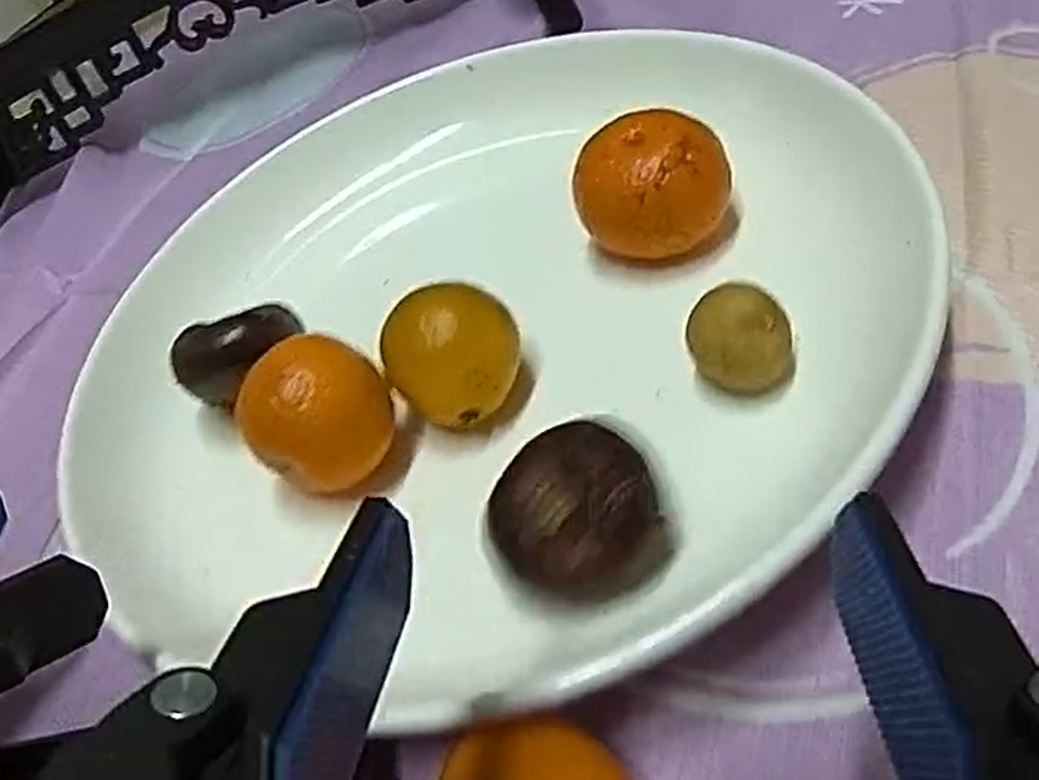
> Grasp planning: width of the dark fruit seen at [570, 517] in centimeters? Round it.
4 cm
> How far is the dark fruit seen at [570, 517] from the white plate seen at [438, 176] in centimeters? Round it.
18 cm
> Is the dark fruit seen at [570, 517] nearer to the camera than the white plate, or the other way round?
the dark fruit
